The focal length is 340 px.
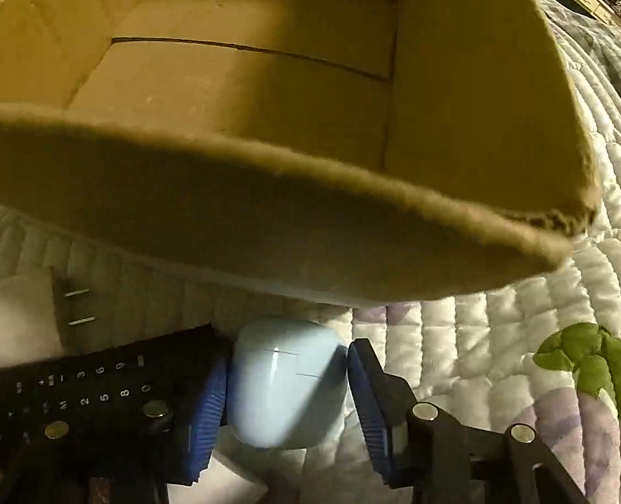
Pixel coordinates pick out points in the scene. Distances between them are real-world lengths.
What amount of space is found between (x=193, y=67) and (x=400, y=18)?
5.00 inches

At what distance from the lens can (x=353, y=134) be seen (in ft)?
0.507

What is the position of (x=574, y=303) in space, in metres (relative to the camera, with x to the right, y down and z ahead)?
(0.103, 0.019, 0.102)

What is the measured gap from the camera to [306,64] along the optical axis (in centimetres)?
16.4

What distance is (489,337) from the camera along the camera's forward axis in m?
0.119

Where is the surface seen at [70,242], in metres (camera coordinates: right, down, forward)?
(-0.110, -0.005, 0.129)

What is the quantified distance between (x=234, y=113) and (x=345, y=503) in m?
0.170

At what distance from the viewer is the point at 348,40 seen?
172 mm

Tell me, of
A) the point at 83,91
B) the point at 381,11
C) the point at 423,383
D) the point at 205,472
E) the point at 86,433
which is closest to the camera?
the point at 86,433

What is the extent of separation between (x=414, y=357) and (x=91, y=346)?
133 millimetres

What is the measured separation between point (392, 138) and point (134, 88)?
136 millimetres

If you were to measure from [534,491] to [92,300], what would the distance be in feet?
0.539

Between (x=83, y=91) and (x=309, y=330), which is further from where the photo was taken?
(x=83, y=91)

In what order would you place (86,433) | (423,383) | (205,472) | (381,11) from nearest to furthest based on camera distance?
(86,433), (205,472), (423,383), (381,11)

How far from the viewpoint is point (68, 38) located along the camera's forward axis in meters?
0.123

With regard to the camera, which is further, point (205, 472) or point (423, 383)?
point (423, 383)

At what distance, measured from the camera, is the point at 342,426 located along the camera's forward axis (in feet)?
0.398

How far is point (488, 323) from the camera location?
12.2 centimetres

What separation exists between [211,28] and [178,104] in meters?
0.062

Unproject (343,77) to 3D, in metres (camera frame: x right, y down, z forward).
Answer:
(0.019, -0.093, 0.164)

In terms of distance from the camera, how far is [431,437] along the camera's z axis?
0.068 metres

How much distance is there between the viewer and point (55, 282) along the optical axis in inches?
4.48

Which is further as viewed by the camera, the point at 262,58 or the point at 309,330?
the point at 262,58
